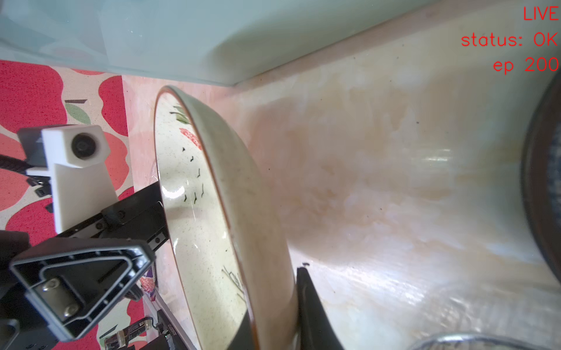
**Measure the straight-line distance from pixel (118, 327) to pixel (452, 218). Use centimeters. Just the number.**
96.9

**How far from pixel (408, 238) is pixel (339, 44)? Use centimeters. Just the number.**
12.8

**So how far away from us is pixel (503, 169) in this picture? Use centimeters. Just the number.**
9.1

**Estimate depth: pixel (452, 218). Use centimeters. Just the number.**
10.6

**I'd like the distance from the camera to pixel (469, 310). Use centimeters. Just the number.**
10.5

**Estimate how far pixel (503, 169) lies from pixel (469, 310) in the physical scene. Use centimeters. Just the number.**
7.2

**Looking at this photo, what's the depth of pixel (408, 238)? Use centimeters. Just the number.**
12.1

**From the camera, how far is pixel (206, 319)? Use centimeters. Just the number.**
16.2

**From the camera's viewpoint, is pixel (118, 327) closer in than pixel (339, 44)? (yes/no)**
No.

